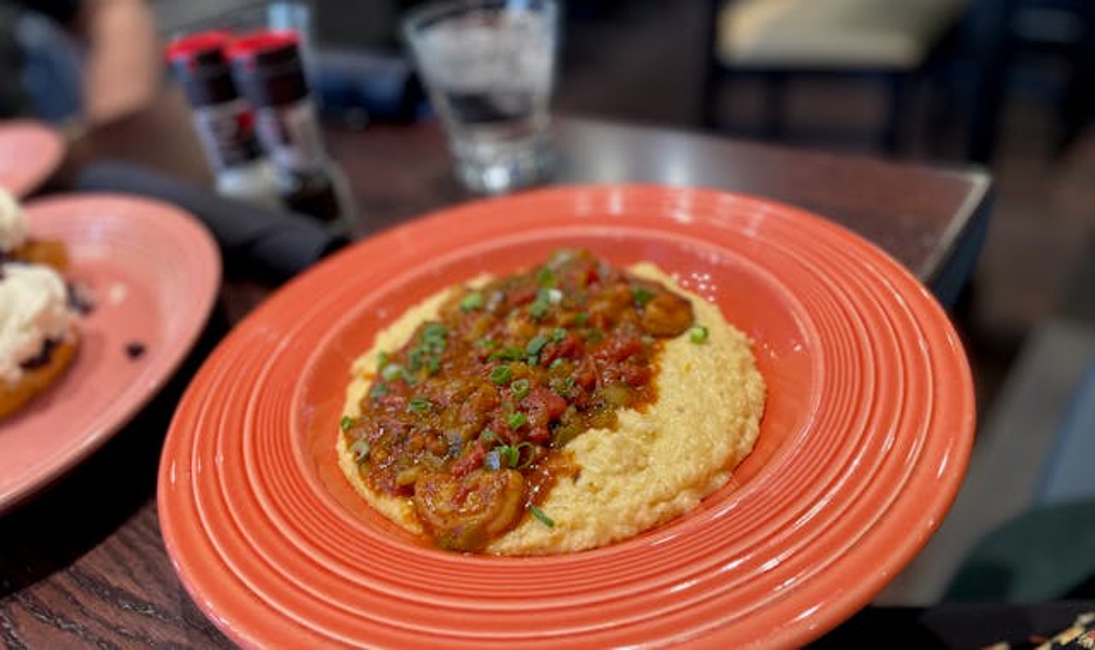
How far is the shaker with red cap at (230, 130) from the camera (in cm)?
56.2
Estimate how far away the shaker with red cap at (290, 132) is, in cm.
56.4
